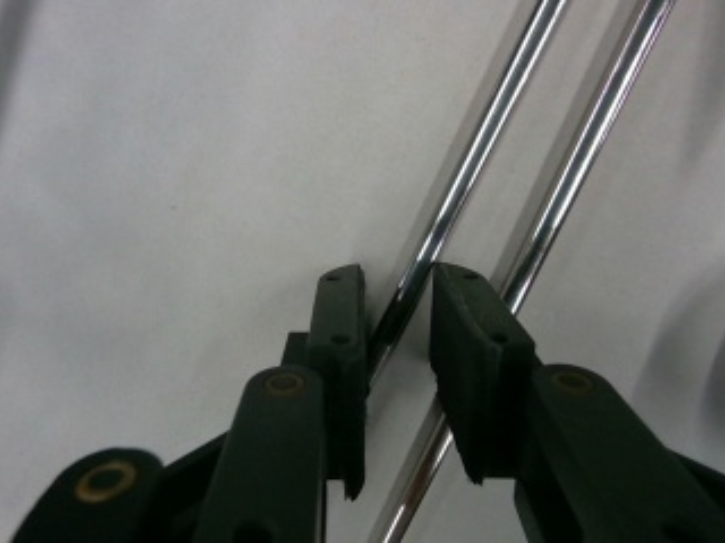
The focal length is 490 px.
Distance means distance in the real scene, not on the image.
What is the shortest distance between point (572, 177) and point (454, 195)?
1.03 inches

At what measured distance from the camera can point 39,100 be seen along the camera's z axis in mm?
107

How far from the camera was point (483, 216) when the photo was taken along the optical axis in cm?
10.9

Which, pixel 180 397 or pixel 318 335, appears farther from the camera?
pixel 180 397

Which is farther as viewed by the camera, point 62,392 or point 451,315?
point 62,392

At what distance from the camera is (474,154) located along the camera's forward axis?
0.108m

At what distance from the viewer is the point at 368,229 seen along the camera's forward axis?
0.109 m

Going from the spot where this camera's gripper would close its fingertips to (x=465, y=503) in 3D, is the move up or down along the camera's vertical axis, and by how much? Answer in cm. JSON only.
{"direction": "down", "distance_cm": 4.6}

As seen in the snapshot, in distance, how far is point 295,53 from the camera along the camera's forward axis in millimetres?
107

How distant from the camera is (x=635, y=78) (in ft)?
0.351

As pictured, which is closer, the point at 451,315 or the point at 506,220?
the point at 451,315

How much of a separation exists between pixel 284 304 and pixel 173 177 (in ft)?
0.122

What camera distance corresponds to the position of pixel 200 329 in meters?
0.111

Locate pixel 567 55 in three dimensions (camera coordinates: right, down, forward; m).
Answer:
(0.045, -0.047, 0.107)

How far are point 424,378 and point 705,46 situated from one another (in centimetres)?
9.5

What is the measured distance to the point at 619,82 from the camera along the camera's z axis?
0.107 metres

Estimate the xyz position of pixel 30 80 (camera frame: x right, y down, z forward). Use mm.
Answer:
(-73, -42, 107)

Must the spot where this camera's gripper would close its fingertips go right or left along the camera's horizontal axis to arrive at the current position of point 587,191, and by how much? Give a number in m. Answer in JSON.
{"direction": "right", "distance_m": 0.041}

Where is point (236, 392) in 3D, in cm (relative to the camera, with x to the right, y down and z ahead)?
(-2.9, 2.8, 11.2)

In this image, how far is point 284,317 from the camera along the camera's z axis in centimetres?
11.0

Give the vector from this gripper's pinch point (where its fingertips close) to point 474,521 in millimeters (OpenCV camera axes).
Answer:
(17, 51, 0)

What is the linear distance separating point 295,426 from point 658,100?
4.08 inches

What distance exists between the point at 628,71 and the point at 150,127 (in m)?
0.105

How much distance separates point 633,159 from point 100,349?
126mm

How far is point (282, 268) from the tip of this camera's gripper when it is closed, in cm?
2.8
